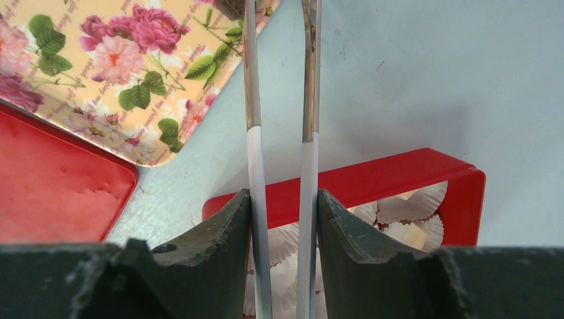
Q: Determine if the end effector, advanced 57 millimeters along its pointing direction, would still be short of the red lid at 67,183.
A: no
Q: The floral tray at 118,72 closer than 210 millimeters to the fingertips?
A: yes
Q: can u tell if the red box at 361,183 is left or right of gripper
A: right
Q: Do we move right or left to line up with the red lid at 67,183?
A: left
